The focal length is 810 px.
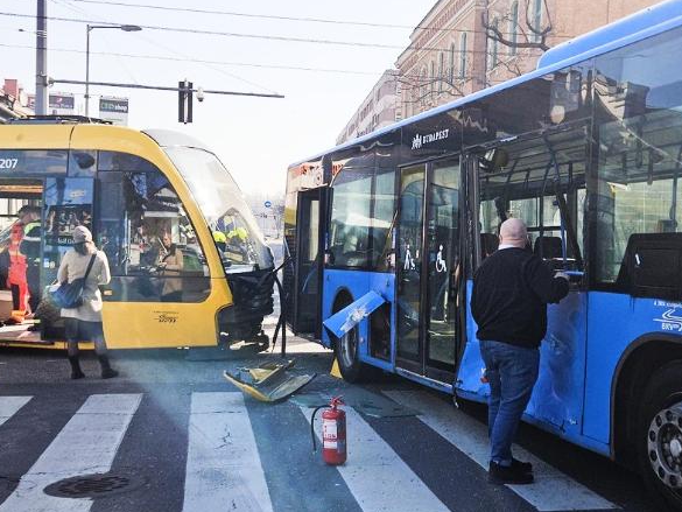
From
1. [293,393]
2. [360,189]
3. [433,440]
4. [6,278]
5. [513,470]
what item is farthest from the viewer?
[6,278]

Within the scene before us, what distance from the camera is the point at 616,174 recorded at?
5.33m

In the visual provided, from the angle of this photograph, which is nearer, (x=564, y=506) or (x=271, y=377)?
(x=564, y=506)

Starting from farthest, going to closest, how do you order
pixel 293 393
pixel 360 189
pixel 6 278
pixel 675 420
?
pixel 6 278 > pixel 360 189 > pixel 293 393 > pixel 675 420

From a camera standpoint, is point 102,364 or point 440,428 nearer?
point 440,428

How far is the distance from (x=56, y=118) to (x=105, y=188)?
66.2 inches

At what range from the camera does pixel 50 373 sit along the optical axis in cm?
1054

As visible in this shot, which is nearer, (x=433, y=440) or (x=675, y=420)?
(x=675, y=420)

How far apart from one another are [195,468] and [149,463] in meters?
0.40

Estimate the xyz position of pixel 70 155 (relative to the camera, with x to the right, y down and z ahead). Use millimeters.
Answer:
(-3711, -1380, 11497)

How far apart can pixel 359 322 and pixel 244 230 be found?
333cm

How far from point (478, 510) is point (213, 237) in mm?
6966

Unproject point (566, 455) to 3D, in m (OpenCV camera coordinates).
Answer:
(1.88, 1.66, 6.68)

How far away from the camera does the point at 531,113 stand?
250 inches

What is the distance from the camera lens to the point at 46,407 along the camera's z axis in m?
8.34

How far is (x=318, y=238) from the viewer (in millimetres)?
11981

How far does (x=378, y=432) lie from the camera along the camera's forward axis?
733cm

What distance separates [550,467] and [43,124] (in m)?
8.87

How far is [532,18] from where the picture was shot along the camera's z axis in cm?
3238

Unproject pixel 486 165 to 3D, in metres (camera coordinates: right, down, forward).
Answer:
(1.29, -0.81, 7.14)

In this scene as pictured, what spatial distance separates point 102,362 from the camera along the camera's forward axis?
10223mm

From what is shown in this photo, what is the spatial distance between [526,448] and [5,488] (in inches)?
159

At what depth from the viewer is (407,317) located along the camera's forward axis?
871 cm
